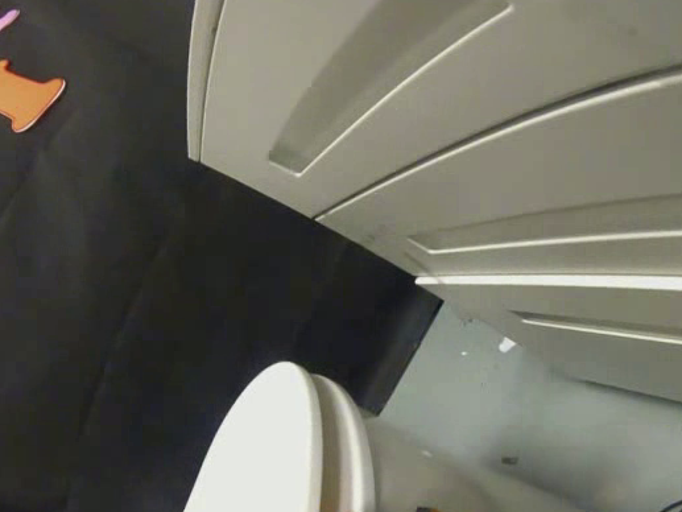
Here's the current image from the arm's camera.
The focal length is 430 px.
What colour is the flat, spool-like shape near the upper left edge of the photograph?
Orange.
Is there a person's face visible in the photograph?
No, there is not.
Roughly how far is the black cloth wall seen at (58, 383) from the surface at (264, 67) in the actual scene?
about 0.808 m
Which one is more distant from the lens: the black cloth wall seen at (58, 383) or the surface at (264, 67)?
the black cloth wall seen at (58, 383)
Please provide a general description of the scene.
A large black sheet with faint creases fills much of the left side, with small orange and pinkish-purple shapes at its upper left edge. Pale grey panels with recessed sections extend across the upper right, above a smooth, light grey surface with a few small marks. A smooth white object with a rounded end rises from the bottom edge.
